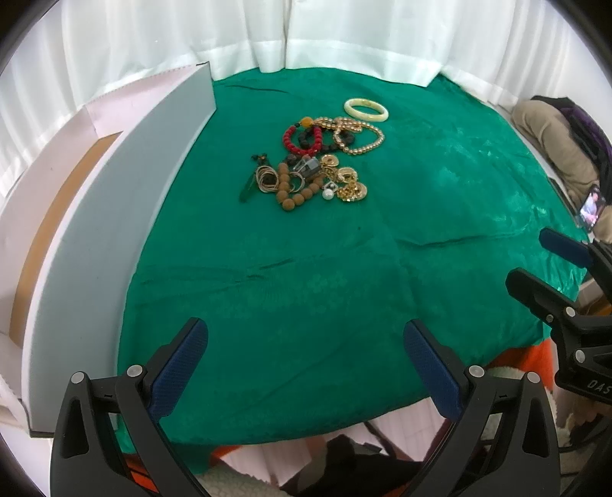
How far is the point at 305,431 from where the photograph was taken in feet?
0.461

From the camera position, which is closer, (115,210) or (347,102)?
(115,210)

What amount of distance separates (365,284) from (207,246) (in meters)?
0.150

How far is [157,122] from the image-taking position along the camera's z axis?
193 mm

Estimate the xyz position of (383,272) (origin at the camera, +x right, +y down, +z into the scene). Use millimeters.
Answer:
(73, 16, 208)

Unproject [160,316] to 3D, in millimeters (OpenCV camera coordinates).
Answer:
(-125, 54, 175)

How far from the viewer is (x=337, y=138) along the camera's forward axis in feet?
0.941

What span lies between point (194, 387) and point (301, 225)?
0.575ft

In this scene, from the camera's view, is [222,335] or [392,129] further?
[392,129]

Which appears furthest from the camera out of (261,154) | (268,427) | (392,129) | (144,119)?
(392,129)

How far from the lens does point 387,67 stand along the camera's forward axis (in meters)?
0.456

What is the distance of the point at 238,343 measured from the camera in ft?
0.561

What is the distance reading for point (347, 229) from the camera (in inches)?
9.05

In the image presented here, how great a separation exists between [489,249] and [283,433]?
0.990 feet

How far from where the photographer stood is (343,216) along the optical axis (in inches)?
9.35

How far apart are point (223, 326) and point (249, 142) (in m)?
0.246

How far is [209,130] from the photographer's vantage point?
0.319m
